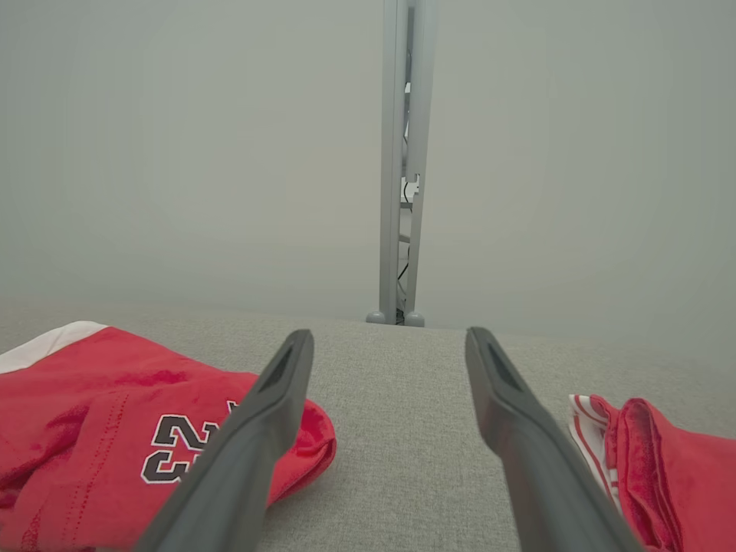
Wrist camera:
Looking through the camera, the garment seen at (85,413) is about 0.21 m away.
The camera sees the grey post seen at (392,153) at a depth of 0.64 m.
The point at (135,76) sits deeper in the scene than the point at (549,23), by 0.10 m.
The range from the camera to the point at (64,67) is 0.64 m.
